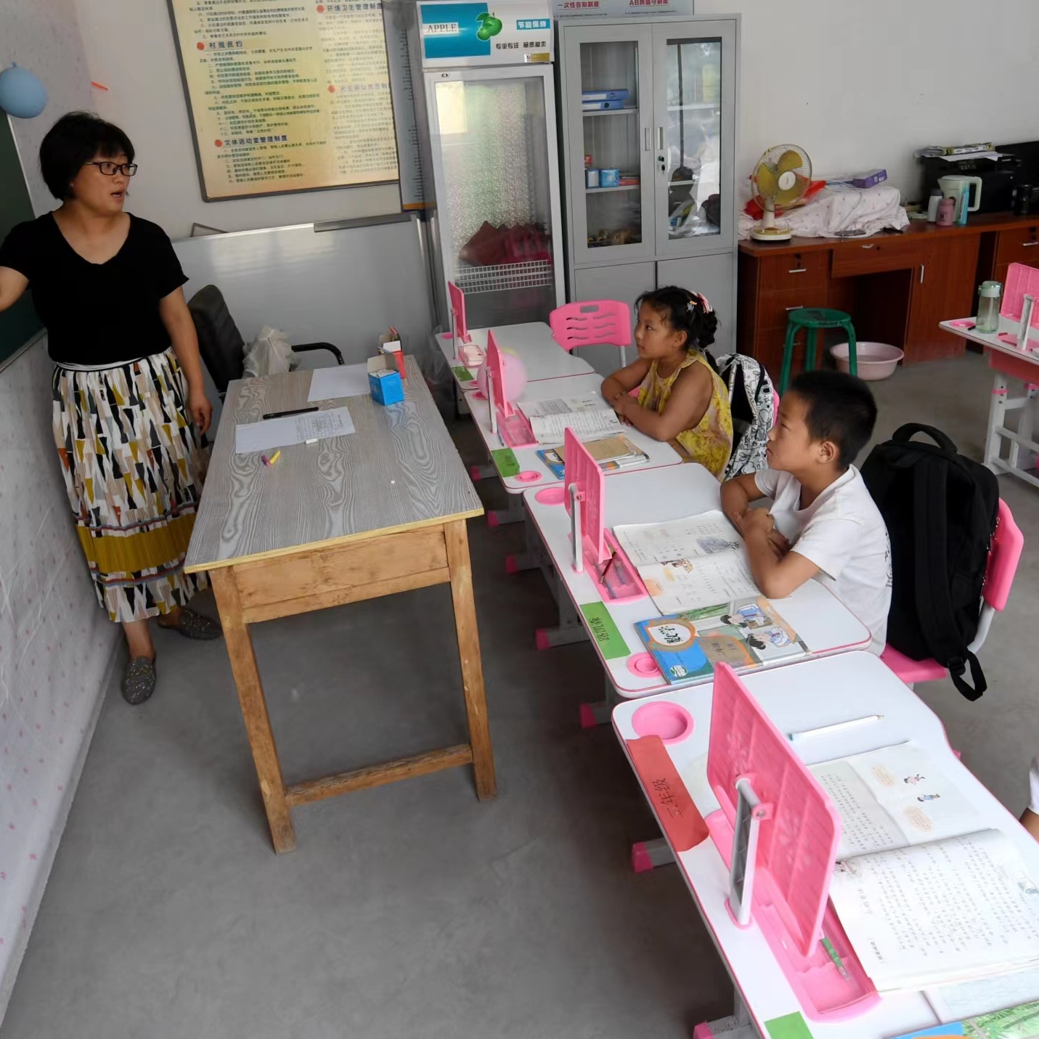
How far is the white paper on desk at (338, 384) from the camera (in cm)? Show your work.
Edge pixels: (309, 386), (368, 378)
Real size ≈ 18.8 cm
Apparent size = √((368 − 309)² + (386 − 378)²) = 60 px
Focal length ≈ 910 px
Depth = focal length × real size ÷ apparent size = 910 × 18.8 ÷ 60 = 285.1 cm
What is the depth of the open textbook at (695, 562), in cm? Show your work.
Edge pixels: (613, 530), (758, 594)
Real size ≈ 31.9 cm
Apparent size = √((758 − 613)² + (594 − 530)²) = 158 px
Depth = focal length × real size ÷ apparent size = 910 × 31.9 ÷ 158 = 183.7 cm
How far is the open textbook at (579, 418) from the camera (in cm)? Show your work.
Edge pixels: (530, 425), (614, 412)
Real size ≈ 24.3 cm
Apparent size = √((614 − 530)² + (425 − 412)²) = 85 px
Depth = focal length × real size ÷ apparent size = 910 × 24.3 ÷ 85 = 260.2 cm
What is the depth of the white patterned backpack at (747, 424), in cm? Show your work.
Edge pixels: (735, 352), (751, 473)
Real size ≈ 37.3 cm
Apparent size = √((751 − 735)² + (473 − 352)²) = 122 px
Depth = focal length × real size ÷ apparent size = 910 × 37.3 ÷ 122 = 278.2 cm
